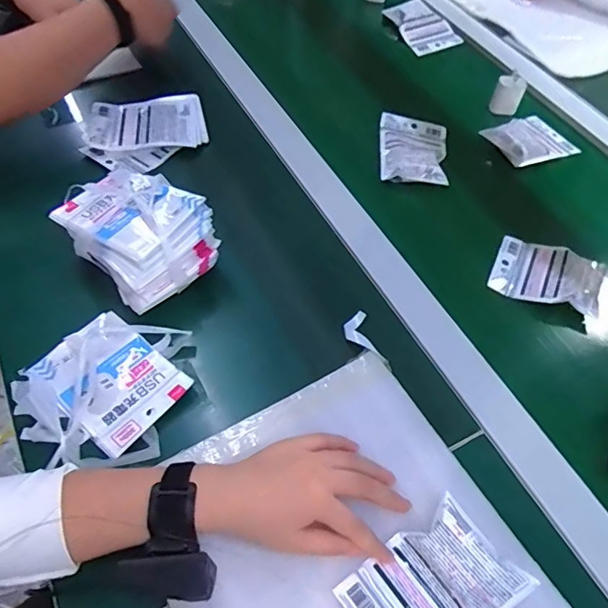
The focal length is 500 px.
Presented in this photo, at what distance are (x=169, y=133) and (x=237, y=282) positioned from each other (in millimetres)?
228

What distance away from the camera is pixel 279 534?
0.380 meters

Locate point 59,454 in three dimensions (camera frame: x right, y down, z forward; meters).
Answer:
(-0.221, 0.136, 0.449)

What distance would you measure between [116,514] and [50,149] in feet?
1.674

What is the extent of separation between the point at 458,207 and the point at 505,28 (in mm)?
407

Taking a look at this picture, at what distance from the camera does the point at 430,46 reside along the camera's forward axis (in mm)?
900

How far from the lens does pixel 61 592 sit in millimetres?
383

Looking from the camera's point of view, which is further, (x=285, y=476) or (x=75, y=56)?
(x=75, y=56)

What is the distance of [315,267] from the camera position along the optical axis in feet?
2.366

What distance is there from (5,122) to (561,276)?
0.715 m

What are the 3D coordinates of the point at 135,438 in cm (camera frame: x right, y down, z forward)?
(-15.6, 12.5, 45.9)

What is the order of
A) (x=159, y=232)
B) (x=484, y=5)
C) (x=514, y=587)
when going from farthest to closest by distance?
(x=484, y=5) > (x=159, y=232) > (x=514, y=587)

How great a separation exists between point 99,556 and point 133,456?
0.276 ft

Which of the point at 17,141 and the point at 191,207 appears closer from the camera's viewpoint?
the point at 191,207

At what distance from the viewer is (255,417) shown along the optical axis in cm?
47.3

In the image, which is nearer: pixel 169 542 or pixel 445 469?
pixel 169 542

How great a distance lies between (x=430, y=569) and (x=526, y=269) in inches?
14.81

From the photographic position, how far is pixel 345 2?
1.088m

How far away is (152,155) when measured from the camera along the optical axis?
0.686 meters

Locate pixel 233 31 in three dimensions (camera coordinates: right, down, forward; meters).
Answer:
(-0.142, -0.555, 1.050)

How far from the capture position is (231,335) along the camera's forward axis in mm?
729

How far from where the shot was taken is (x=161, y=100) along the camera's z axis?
73.2cm

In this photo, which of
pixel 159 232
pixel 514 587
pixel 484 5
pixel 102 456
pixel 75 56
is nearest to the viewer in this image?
pixel 514 587
